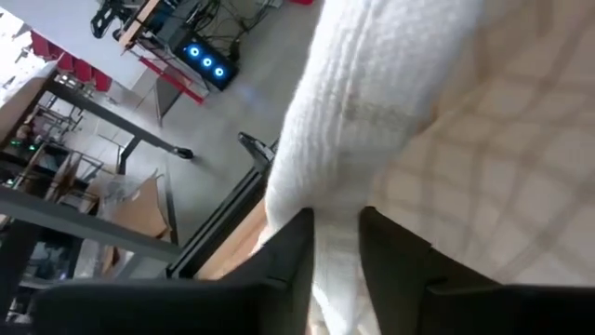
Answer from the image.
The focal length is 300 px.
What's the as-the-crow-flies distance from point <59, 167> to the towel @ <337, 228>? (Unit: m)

2.62

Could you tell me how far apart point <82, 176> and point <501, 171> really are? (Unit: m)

2.45

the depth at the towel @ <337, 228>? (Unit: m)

0.11

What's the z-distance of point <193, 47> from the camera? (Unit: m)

2.43

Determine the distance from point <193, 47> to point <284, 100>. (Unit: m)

1.05

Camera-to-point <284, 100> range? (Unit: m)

1.95

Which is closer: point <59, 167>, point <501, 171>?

point <501, 171>

